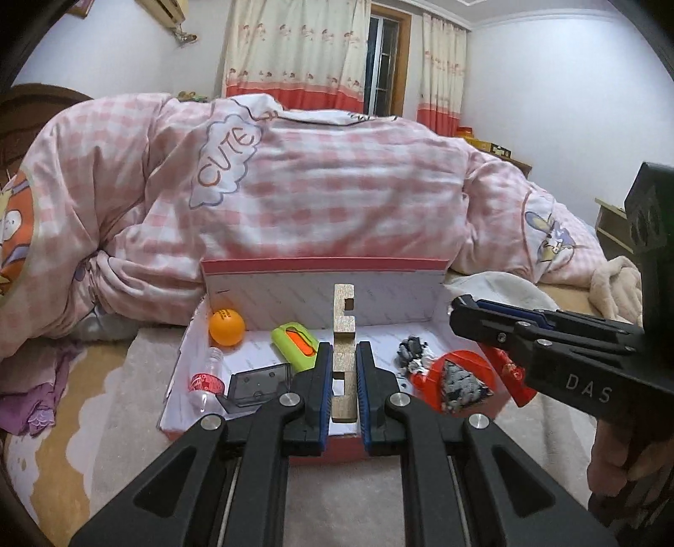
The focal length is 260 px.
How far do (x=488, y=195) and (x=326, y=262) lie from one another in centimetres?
38.3

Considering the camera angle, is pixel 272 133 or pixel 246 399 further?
pixel 272 133

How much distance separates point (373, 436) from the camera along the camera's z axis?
6.8 centimetres

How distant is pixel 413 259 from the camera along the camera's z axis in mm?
278

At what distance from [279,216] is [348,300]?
0.513ft

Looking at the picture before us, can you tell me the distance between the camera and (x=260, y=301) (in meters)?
0.266

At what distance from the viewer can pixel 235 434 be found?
65mm

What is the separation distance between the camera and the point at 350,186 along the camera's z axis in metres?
0.270

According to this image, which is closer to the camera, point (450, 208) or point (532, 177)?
point (450, 208)

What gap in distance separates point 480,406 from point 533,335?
108 mm

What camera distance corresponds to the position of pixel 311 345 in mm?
249

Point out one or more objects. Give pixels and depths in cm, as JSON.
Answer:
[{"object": "orange ball", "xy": [226, 327], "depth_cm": 24.0}, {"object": "green case", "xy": [294, 342], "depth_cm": 25.2}, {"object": "wooden block", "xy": [344, 332], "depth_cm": 12.6}, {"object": "red box", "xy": [344, 450], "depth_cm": 14.8}]

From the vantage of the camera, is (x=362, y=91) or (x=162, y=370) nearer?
(x=162, y=370)

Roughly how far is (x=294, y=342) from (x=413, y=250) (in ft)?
0.595

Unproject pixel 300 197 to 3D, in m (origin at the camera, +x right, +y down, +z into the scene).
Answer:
(-0.044, -0.090, 0.259)

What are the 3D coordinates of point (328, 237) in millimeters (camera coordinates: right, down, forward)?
(-15, -47, 268)

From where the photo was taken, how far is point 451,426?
0.224 feet

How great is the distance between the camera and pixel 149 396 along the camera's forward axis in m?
0.179
